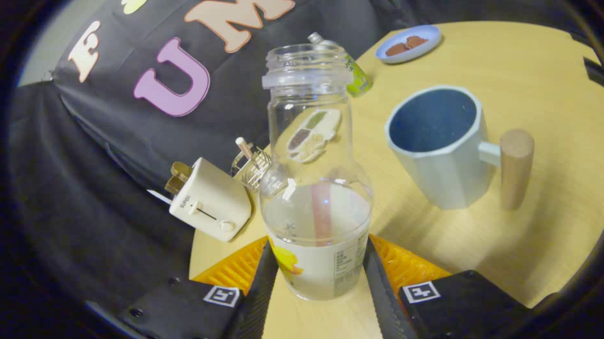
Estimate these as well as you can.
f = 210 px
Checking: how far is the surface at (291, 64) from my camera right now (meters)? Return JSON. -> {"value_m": 0.078}
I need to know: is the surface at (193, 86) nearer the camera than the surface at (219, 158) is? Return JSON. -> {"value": true}
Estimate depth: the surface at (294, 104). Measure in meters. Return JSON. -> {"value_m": 0.083}
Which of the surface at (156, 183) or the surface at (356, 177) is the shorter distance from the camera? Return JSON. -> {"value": "surface at (356, 177)"}
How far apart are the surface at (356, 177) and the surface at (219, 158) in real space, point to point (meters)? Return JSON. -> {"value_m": 0.818}
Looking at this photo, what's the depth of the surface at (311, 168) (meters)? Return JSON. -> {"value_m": 0.091}
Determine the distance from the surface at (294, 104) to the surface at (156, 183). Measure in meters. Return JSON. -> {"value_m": 0.976}
